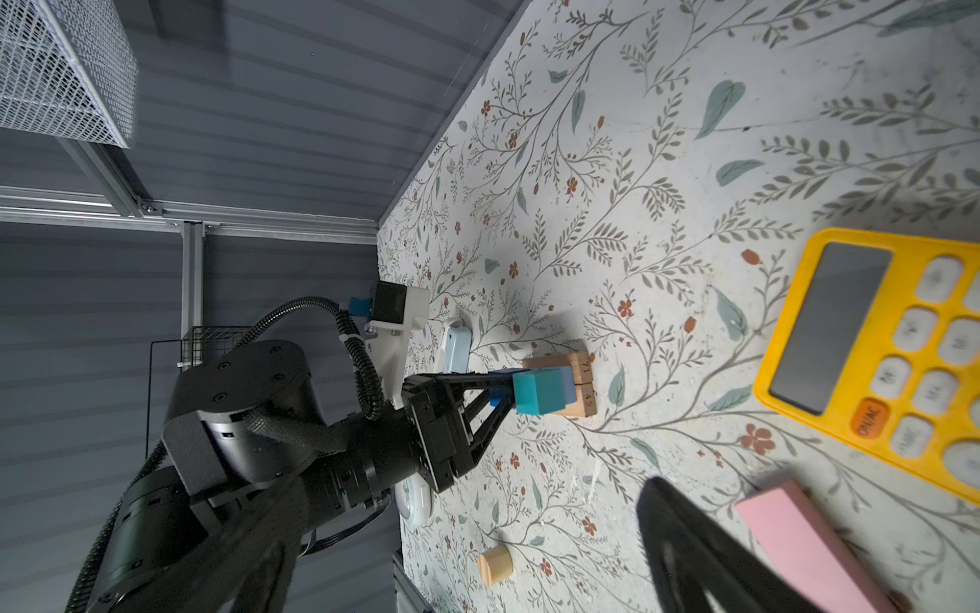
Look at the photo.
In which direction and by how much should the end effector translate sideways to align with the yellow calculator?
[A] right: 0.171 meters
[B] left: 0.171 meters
[A]
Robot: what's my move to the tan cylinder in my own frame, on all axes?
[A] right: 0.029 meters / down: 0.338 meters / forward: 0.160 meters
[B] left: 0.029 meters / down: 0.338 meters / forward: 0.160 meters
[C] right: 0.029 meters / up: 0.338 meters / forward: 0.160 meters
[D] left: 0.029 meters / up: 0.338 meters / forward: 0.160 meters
[A]
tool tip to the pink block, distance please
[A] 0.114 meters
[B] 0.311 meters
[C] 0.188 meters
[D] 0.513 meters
[C]
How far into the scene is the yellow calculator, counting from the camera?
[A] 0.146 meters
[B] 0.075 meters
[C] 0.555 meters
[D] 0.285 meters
[A]
